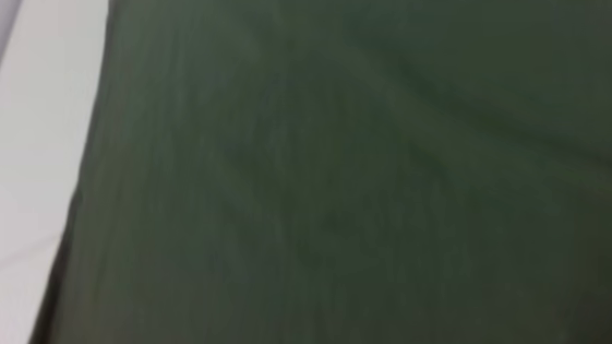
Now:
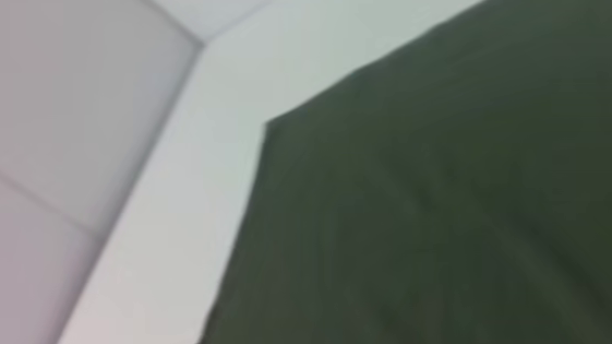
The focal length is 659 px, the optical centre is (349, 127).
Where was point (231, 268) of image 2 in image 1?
[91, 147]
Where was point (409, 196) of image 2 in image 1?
[250, 34]
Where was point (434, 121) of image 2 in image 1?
out of view
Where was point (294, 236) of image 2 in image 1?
[146, 102]
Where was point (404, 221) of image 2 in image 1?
[247, 60]
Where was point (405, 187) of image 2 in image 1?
[246, 27]
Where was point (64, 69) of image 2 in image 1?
out of view
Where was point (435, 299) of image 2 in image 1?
[279, 126]
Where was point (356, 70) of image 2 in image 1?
out of view
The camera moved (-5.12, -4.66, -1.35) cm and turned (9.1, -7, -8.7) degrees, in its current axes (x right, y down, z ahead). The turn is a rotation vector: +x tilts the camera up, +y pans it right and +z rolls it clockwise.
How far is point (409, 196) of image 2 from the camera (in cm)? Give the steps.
Same point in image 1: (250, 34)
Lens distortion: small
With the camera's turn undone = (250, 34) rotated by (-9.1, 7, 8.7) degrees = (339, 132)
Parallax in x = 339 - 409 = -70 px
Pixels from centre = 339 - 349 = -10 px
Depth = (focal length × move right - pixels from centre × move ahead) / parallax = (659 × (-5.12) - (-10) × (-1.35)) / (-70) = (-3374.08 - 13.5) / (-70) = -3387.58 / (-70) = 48.4 cm
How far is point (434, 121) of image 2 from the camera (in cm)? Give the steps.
Same point in image 1: out of view, so can't triangulate
Depth by eye ≈ 52.1 cm
